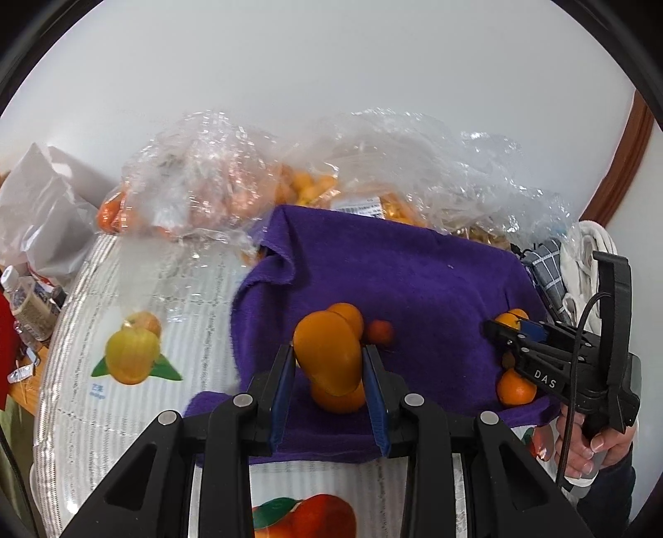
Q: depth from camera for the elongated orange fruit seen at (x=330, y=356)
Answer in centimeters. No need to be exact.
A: Depth: 11 cm.
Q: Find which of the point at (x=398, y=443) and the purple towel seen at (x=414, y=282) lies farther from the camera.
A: Farther: the purple towel seen at (x=414, y=282)
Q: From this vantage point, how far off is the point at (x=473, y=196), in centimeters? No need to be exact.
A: 28 cm, roughly.
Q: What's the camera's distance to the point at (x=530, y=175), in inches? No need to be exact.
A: Around 13 in.
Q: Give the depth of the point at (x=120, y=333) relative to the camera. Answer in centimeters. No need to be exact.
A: 16 cm, roughly.
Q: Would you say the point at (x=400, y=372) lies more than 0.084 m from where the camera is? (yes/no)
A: Yes
